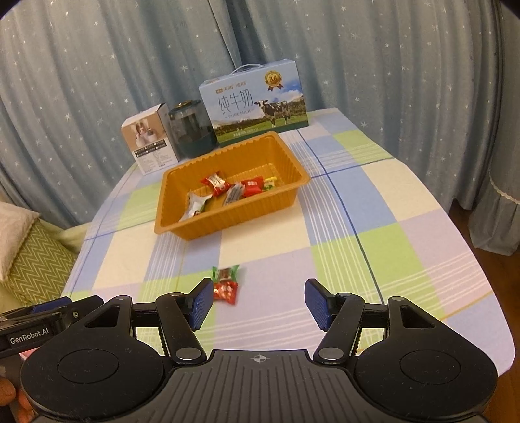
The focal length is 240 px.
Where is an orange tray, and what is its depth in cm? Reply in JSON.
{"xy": [264, 156], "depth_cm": 53.4}
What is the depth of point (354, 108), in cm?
81.6
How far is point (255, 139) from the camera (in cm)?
51.4
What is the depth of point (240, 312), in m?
0.309
